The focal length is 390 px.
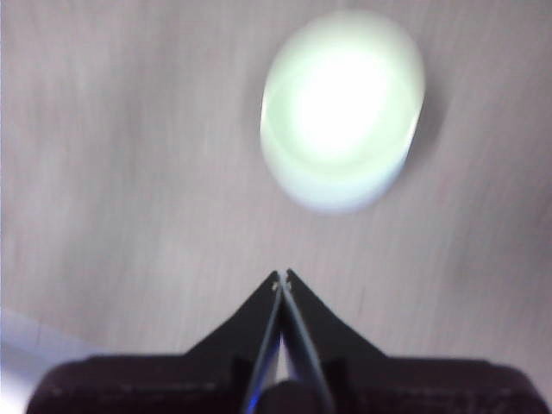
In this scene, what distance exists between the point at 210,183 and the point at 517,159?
32.1 cm

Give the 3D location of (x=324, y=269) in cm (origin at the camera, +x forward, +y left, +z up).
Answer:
(39.0, -4.2, -6.4)

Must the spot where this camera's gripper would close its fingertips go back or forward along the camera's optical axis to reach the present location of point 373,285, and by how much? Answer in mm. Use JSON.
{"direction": "forward", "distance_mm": 252}

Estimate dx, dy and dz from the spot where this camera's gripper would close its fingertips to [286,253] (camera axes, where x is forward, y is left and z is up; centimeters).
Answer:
(27.9, -0.3, -2.0)

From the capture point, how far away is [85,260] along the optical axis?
44.1cm

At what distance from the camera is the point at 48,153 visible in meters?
0.500

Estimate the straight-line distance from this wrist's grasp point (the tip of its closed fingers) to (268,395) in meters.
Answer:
0.058

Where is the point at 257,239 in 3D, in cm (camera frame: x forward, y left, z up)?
(41.3, 2.7, -3.6)

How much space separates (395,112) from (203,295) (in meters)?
0.265

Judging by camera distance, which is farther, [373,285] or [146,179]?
[146,179]

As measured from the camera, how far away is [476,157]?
1.300 feet

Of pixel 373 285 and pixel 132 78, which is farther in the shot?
pixel 132 78

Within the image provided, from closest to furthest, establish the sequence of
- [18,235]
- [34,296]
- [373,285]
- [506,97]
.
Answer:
[373,285], [506,97], [34,296], [18,235]

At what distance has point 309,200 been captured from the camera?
416 mm

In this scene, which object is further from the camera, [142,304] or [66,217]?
[66,217]

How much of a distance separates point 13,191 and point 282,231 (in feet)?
1.150

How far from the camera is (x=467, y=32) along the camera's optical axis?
17.43 inches

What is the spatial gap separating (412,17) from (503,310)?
0.339 metres

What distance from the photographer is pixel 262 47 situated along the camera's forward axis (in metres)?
0.490

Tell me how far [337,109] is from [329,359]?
1.185 ft

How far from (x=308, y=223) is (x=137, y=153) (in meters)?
0.231

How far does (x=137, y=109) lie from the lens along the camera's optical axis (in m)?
0.497

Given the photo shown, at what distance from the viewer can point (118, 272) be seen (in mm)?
429

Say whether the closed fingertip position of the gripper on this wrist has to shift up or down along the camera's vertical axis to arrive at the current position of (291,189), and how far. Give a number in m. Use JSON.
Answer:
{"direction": "up", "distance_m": 0.047}

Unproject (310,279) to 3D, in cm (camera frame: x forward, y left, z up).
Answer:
(38.9, -2.8, -7.4)

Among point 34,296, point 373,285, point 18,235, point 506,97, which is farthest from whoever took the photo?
point 18,235

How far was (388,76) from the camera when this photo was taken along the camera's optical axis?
377mm
